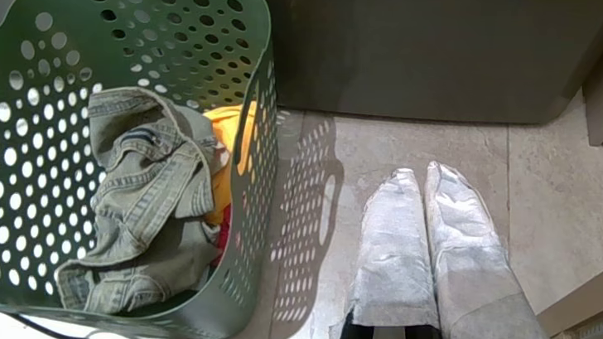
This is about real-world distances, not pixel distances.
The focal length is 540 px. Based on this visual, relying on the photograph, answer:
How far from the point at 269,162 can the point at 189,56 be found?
0.183 m

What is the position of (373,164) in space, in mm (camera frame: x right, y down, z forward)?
(117, -8, 843)

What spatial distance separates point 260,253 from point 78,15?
1.152 feet

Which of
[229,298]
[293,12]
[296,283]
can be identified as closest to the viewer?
[229,298]

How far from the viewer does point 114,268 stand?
690 millimetres

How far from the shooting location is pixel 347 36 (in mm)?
691

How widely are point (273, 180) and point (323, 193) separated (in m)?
0.125

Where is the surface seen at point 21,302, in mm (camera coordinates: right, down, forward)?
(-297, 144, 603)

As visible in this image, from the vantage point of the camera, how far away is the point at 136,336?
74.7 centimetres

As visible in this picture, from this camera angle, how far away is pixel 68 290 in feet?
2.208

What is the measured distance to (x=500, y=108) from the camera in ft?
2.598

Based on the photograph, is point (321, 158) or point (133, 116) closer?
point (133, 116)

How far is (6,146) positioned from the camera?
602 millimetres

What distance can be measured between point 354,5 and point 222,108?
0.263 m

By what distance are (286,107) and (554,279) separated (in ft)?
1.631

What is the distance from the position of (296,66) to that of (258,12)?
0.149 m

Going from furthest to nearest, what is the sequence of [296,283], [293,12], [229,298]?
[296,283] > [293,12] > [229,298]

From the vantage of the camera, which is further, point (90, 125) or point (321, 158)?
point (321, 158)

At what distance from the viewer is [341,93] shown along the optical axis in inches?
31.87

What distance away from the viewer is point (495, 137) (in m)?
0.843

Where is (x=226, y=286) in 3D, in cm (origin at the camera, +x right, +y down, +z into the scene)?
(-7.2, 11.5, 52.7)

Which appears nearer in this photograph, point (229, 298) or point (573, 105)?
point (229, 298)

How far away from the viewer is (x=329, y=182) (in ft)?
2.737
